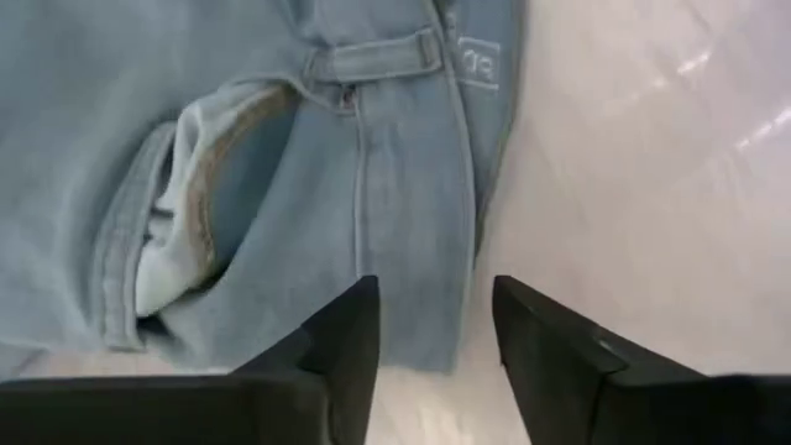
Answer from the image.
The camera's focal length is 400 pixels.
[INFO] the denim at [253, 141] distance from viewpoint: 16.5 centimeters.
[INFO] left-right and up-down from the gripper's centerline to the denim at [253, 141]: 7.1 centimeters left, then 3.2 centimeters up.
